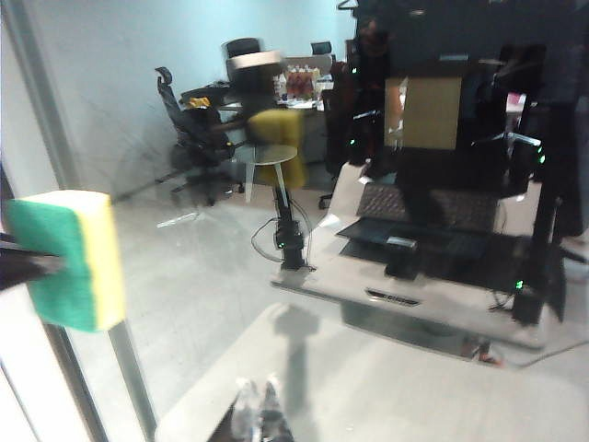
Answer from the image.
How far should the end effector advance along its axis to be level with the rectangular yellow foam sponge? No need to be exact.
7 inches

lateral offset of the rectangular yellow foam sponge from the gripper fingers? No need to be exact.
6 inches to the left

